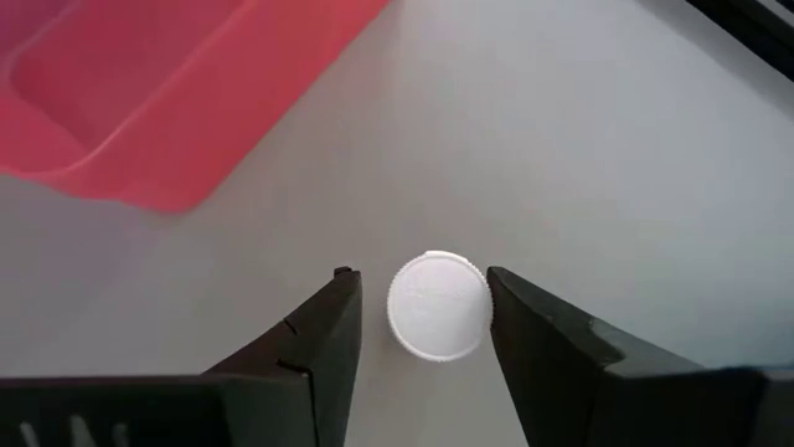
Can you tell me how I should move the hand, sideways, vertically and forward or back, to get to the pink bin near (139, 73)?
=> 0.123 m left / 0.054 m up / 0.090 m forward
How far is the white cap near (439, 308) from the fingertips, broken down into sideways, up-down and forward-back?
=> 0.000 m right / 0.000 m down / 0.009 m back
